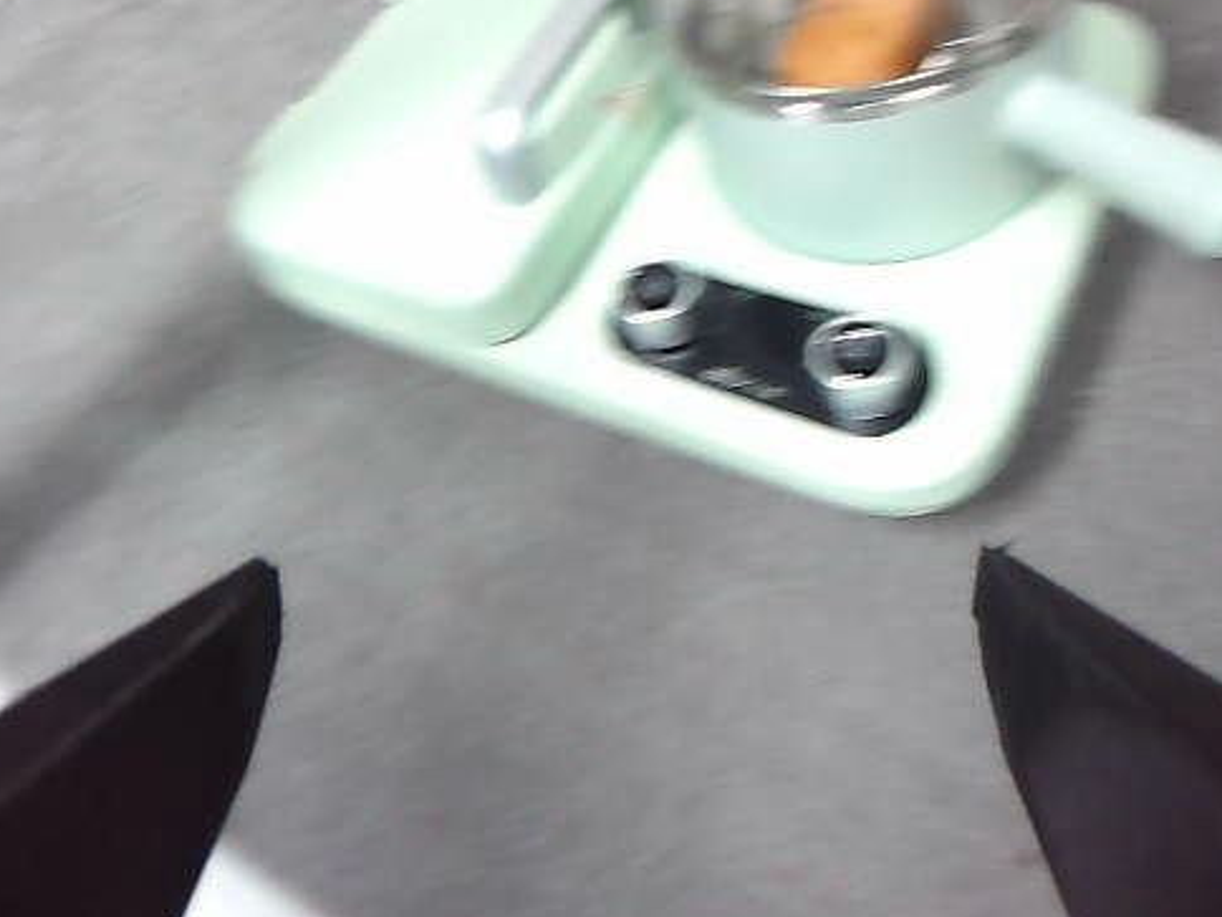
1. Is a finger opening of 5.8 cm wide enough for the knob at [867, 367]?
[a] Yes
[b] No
a
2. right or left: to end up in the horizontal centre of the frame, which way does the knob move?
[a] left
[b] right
a
